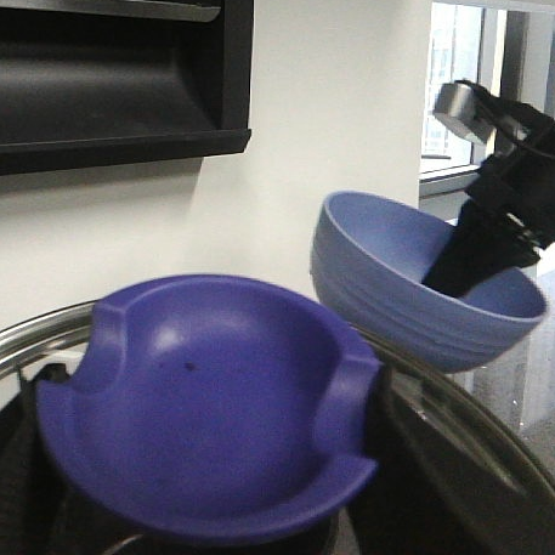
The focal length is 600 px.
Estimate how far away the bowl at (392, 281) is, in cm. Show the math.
Real size ~ 12.9 cm
Opposite edges: (316, 227), (522, 339)
Size in pixels = sqrt((522 - 316)**2 + (339 - 227)**2) = 234 px
Distance = focal length * real size / size in pixels = 600 * 12.9 / 234 = 33.1 cm
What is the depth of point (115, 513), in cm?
7.8
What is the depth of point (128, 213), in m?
0.579
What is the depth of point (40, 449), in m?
0.093
